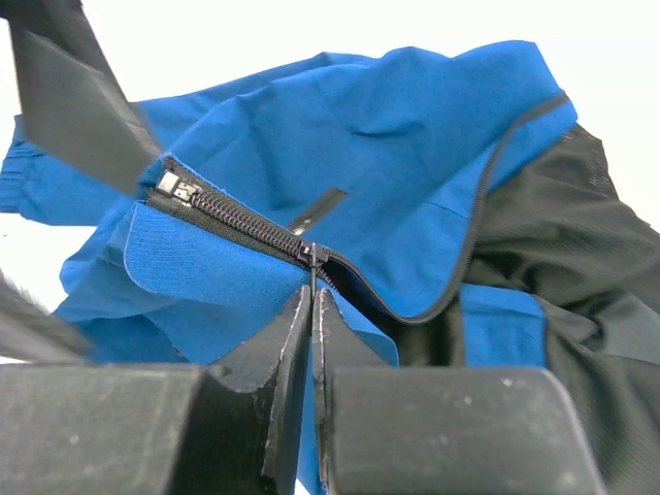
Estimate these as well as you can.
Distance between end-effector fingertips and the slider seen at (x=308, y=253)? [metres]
0.017
